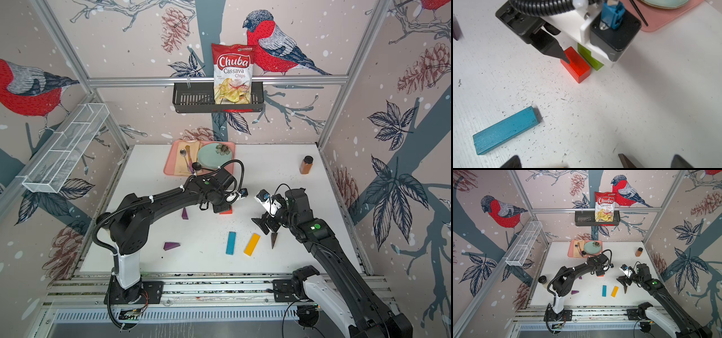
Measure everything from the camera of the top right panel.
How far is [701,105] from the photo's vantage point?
11.55 inches

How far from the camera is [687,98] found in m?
0.30

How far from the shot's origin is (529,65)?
0.31 m

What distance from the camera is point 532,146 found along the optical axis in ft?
0.82

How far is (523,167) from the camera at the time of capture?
9.47 inches

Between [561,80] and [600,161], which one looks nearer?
[600,161]

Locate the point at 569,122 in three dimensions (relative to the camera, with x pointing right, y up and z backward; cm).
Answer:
(-3.0, -6.2, -26.9)

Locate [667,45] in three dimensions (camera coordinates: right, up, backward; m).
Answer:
(0.194, 0.086, -0.347)

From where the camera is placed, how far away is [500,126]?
0.25 m

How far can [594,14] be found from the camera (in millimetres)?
110

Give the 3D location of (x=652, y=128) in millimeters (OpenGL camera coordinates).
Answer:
(119, -75, -272)

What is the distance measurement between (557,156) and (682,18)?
1.409ft

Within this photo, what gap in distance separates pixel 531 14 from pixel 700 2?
1.636 feet

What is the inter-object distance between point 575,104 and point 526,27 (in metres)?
0.17

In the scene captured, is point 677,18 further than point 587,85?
Yes

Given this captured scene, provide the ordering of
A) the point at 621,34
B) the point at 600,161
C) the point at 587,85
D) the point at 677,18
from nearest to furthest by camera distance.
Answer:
the point at 621,34 < the point at 600,161 < the point at 587,85 < the point at 677,18

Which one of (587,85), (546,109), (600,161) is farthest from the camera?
(587,85)

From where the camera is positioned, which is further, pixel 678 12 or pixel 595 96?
pixel 678 12

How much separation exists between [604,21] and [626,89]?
0.21 meters

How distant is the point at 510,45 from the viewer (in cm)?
32.2

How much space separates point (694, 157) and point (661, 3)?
1.126ft

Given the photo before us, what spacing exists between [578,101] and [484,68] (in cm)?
18.9

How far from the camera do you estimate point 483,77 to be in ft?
0.96
